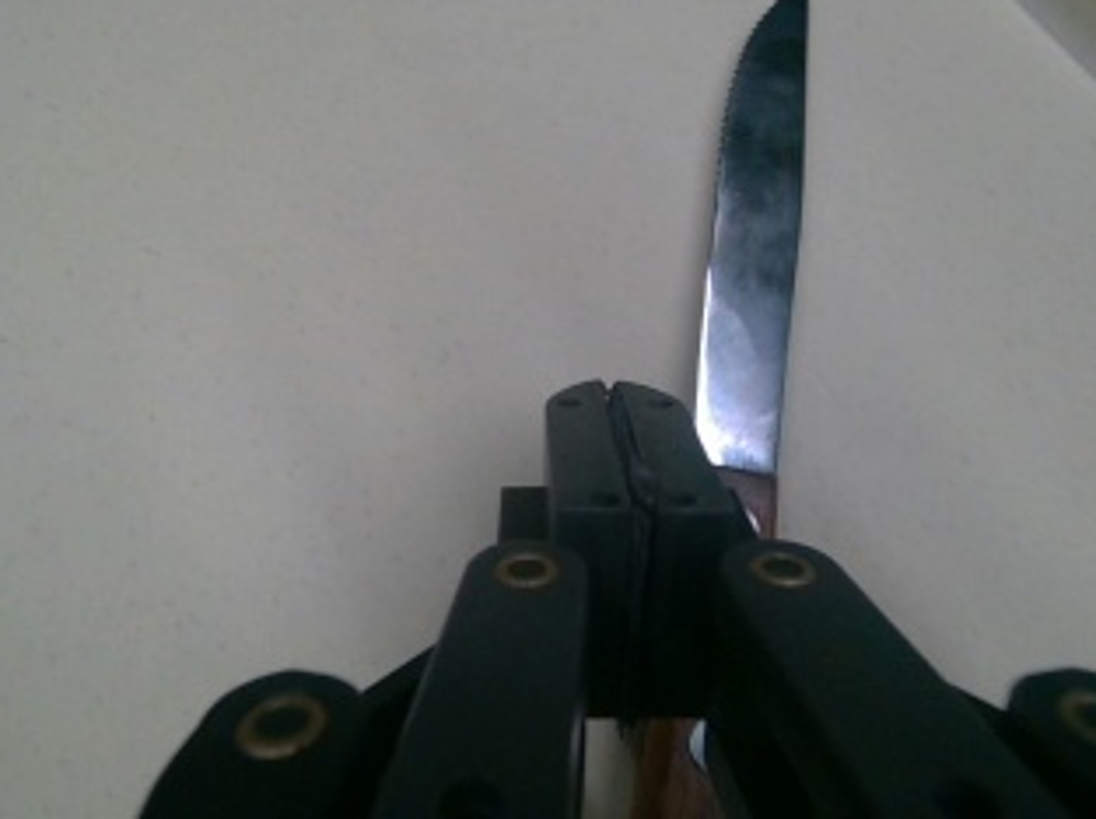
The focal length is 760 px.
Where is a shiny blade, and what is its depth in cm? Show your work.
Location: (761, 159)
Edges: (716, 224), (796, 232)
Size in the image = sqrt((796 - 716)^2 + (232 - 224)^2) = 80 px
Real size: about 1.4 cm
Distance from the camera = focal length * real size / size in the image = 760 * 1.4 / 80 = 13.3 cm
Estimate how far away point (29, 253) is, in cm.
12.0
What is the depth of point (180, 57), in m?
0.14
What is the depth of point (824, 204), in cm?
13.5
